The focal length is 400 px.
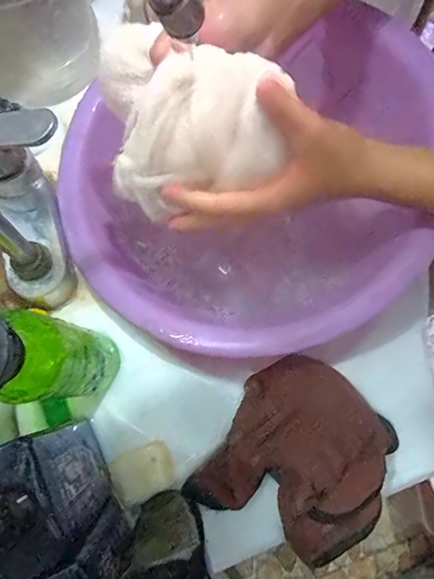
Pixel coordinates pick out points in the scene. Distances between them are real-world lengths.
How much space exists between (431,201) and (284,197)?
10.3 centimetres

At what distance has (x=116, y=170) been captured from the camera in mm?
316

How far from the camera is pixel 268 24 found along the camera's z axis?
0.947ft

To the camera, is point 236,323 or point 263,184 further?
point 236,323

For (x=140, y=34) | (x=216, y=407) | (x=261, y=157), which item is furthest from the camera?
(x=216, y=407)

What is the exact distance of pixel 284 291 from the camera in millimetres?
380

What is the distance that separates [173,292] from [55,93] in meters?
0.245

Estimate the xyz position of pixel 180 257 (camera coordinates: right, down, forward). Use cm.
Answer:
(-3.7, -3.2, 40.0)

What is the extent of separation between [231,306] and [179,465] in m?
0.147

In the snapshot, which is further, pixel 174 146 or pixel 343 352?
pixel 343 352

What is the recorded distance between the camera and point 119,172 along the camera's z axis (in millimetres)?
313

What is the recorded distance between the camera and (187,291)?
0.391 meters

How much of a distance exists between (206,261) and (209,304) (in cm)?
4.6

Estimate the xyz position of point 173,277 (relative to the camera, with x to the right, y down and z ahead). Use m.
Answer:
(-0.043, -0.011, 0.394)

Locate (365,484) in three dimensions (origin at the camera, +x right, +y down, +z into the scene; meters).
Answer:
(0.109, 0.144, 0.293)

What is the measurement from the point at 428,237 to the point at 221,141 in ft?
0.576

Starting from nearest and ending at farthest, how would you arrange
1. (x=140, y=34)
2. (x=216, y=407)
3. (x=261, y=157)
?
(x=261, y=157) → (x=140, y=34) → (x=216, y=407)

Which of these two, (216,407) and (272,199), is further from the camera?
(216,407)

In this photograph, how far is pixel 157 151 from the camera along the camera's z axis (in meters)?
0.268

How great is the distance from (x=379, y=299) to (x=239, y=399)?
13.9cm

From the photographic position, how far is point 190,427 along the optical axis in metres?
0.341

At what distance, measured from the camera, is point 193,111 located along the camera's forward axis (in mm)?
254

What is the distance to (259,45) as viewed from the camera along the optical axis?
0.292 meters
